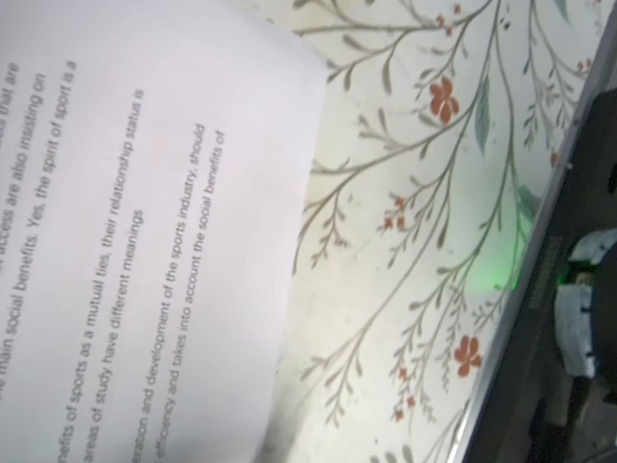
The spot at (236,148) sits 12.3 cm from the camera.
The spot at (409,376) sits 15.4 cm from the camera.
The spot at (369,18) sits 16.0 cm from the camera.
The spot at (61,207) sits 9.2 cm from the camera.
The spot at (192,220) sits 11.3 cm from the camera.
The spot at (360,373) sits 14.1 cm from the camera.
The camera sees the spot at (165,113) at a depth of 11.2 cm.
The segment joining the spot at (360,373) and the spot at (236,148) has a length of 8.2 cm.
